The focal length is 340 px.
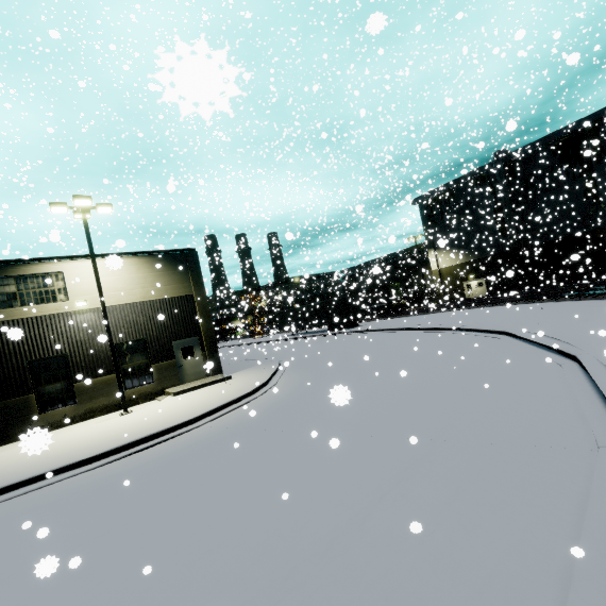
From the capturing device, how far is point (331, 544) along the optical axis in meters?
4.32

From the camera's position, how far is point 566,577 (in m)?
3.13

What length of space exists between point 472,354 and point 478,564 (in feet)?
36.2

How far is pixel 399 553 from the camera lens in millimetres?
3919

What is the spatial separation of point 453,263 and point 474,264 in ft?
17.5

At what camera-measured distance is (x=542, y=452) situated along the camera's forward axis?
5370mm

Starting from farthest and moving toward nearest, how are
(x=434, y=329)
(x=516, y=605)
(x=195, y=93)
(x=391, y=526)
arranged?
(x=434, y=329), (x=391, y=526), (x=516, y=605), (x=195, y=93)

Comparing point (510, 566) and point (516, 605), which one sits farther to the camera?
point (510, 566)

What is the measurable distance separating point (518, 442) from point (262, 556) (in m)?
4.67

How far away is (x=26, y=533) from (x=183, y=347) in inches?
533

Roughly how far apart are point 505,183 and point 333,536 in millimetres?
44064

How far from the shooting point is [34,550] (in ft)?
18.9

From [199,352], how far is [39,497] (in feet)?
40.0

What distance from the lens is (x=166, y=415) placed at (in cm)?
1329

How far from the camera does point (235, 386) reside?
1628 centimetres

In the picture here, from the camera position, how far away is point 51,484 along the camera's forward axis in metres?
8.84

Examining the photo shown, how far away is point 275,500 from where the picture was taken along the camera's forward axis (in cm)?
572

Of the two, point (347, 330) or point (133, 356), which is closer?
point (133, 356)

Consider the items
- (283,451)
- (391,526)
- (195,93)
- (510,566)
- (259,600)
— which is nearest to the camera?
(195,93)

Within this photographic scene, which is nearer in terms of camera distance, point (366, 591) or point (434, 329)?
point (366, 591)

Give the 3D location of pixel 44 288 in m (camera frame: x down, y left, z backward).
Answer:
(-0.64, 12.37, -16.76)

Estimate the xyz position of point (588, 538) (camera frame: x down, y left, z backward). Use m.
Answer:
(2.49, -3.02, -3.43)

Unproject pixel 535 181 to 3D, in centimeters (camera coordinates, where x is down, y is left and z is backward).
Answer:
(-1350, -2599, -3751)
